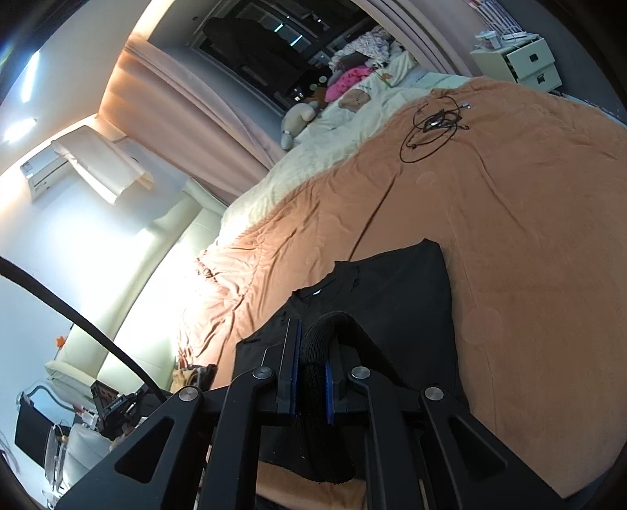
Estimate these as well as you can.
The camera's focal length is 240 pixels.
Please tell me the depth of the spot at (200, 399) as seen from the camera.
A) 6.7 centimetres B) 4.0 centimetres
A
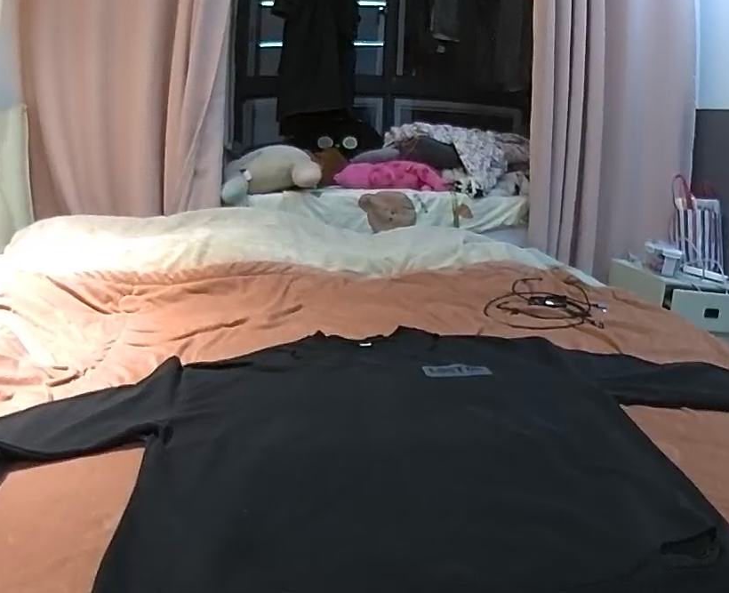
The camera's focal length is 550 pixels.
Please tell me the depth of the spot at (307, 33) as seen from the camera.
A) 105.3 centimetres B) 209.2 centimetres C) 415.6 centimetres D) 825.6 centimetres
B
